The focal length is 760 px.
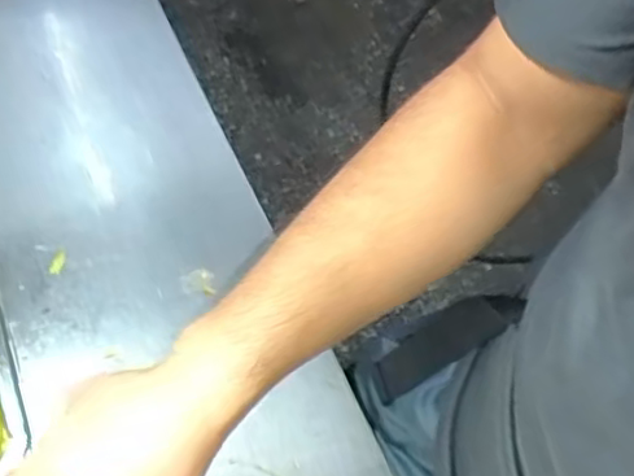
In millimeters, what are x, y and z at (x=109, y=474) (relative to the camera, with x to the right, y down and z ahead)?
(-103, 117, 369)

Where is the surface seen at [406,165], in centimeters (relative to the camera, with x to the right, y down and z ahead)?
(4.5, -3.7, 39.6)

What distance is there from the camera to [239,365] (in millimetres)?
373

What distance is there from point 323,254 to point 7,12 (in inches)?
22.07

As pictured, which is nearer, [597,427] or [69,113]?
[597,427]

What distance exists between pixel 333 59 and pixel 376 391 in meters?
1.363

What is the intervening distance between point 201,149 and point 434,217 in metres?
0.376

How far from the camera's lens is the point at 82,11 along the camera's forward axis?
0.787 m

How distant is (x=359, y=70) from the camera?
1825 millimetres

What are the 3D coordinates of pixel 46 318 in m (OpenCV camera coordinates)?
(-0.225, 0.066, 0.615)

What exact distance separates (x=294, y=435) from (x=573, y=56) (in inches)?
14.26

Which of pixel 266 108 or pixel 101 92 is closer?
pixel 101 92

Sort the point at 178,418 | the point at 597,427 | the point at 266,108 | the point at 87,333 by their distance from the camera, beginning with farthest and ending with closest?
the point at 266,108 > the point at 87,333 > the point at 178,418 > the point at 597,427

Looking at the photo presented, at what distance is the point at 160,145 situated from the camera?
735 millimetres

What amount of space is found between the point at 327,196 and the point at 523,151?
0.337ft

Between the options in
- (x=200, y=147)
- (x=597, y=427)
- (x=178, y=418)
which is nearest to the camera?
(x=597, y=427)

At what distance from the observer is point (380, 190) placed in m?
0.396

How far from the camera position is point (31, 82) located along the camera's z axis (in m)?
0.751

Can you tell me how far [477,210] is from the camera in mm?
408

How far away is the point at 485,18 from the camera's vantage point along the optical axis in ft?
6.775

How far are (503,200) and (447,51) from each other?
1.666m

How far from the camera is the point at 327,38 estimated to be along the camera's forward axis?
1.875 m
